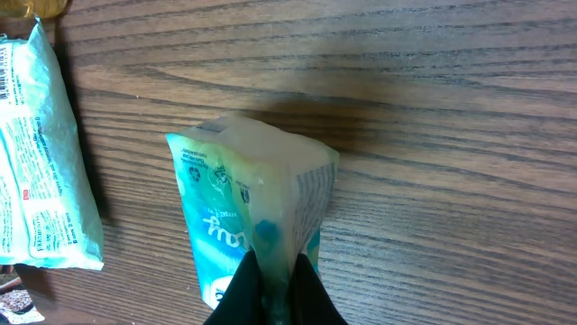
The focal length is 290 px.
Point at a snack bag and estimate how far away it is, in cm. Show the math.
Pixel: (50, 227)
Opposite edges: (51, 47), (51, 266)
Apparent size = 266 - 47 = 219 px
Actual size ≈ 11.3 cm
Depth = focal length * actual size / apparent size = 290 * 11.3 / 219 = 15.0 cm
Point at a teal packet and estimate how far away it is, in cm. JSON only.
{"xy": [255, 171], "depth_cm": 7.7}
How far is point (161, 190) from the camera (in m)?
0.159
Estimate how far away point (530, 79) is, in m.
0.107
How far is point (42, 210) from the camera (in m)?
0.148
